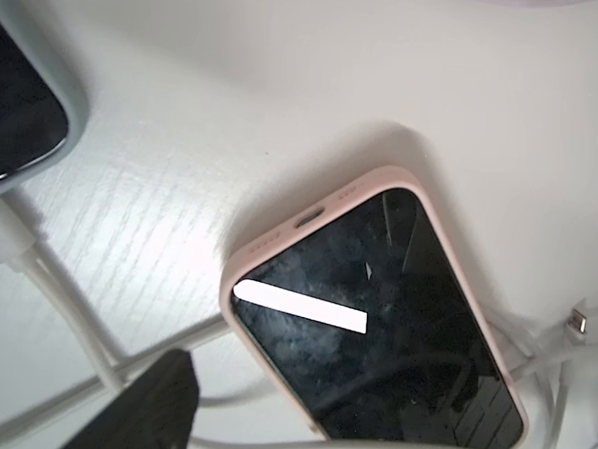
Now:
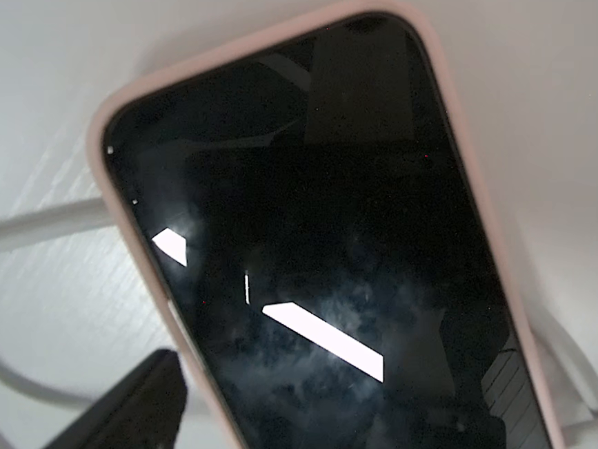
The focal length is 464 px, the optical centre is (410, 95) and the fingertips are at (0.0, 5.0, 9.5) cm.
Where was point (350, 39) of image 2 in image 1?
[376, 204]
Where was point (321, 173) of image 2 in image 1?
[366, 280]
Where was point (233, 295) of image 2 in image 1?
[317, 361]
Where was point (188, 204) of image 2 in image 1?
[285, 319]
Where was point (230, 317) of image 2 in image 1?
[316, 373]
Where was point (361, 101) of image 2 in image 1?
[387, 237]
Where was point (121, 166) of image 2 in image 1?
[242, 306]
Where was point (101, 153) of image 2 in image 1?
[229, 301]
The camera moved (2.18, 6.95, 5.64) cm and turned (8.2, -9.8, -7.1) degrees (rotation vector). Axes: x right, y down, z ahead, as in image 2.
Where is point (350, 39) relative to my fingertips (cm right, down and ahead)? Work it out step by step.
Same point in image 1: (376, 204)
Lens distortion: small
Without the rotation = (376, 204) rotated by (-8.2, 9.8, 7.1) degrees = (438, 277)
Disparity in y = 277 - 39 = 238 px
Pixels from centre = 277 - 95 = 182 px
Depth = (focal length * move down - pixels from centre * move ahead) / disparity = (464 * 6.95 - 182 * 5.64) / 238 = (3224.8 - 1026.48) / 238 = 2198.32 / 238 = 9.2 cm
Right of the camera = (x - centre x) * depth / focal length = (350 - 410) * 9.2 / 464 = -1.2 cm
Down from the camera = (y - centre y) * depth / focal length = (39 - 95) * 9.2 / 464 = -1.1 cm
Offset = (right, down, depth) - fingertips = (-1.2, -1.1, 9.2) - (0.0, 5.0, 9.5) = (-1.2, -6.1, -0.3) cm
Is that point where the fingertips would close? no
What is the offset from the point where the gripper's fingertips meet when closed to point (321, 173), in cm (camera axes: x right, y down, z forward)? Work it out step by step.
Same point in image 1: (366, 280)
Lens distortion: small, but non-square pixels can throw off triangulation
Depth by eye ~ 10.5 cm
Right of the camera ~ -2.0 cm
Down from the camera ~ 1.6 cm
Offset = (right, down, depth) - fingertips = (-2.0, 1.6, 10.5) - (0.0, 5.0, 9.5) = (-2.0, -3.4, 1.0) cm
Is that point where the fingertips would close? no
